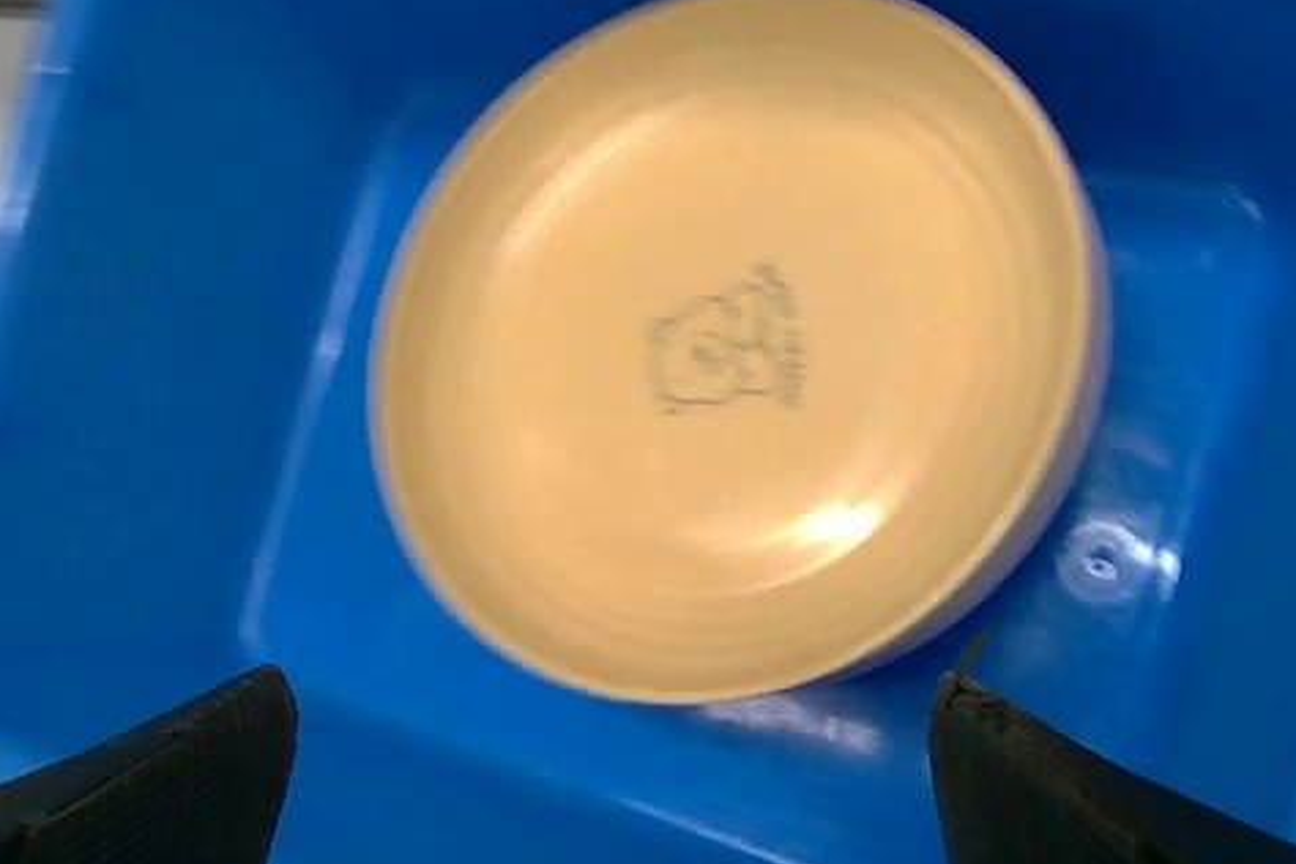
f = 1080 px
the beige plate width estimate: 197mm
